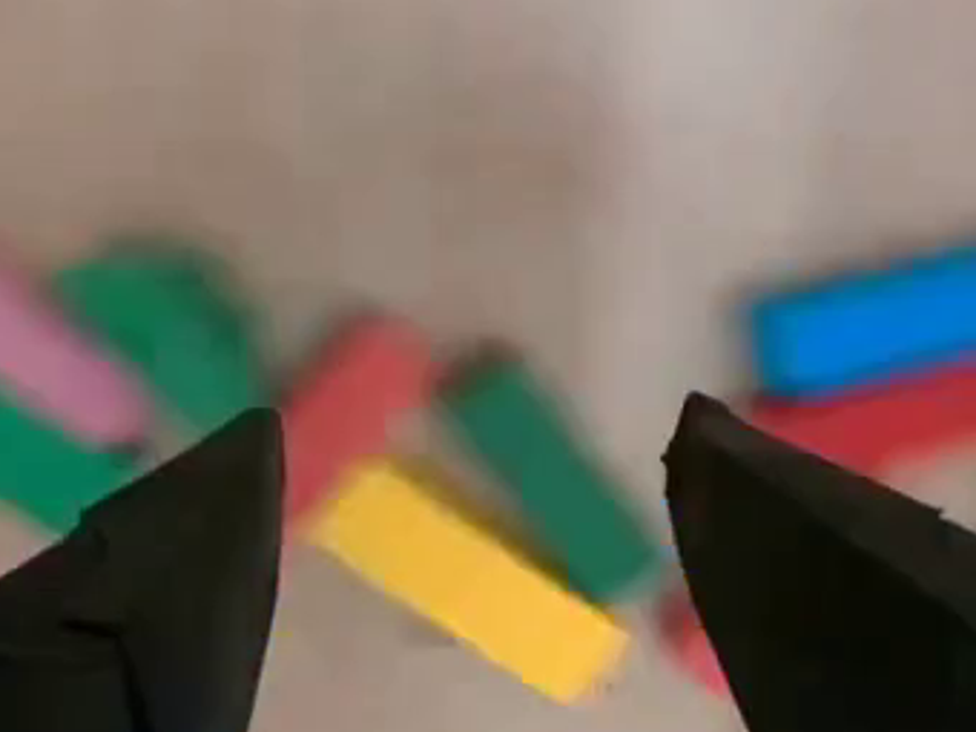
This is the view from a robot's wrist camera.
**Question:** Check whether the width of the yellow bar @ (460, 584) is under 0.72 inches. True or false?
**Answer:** False

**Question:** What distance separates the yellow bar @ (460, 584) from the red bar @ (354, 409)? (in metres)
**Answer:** Looks like 0.057 metres.

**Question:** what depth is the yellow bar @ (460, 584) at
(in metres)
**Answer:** That's 0.252 metres.

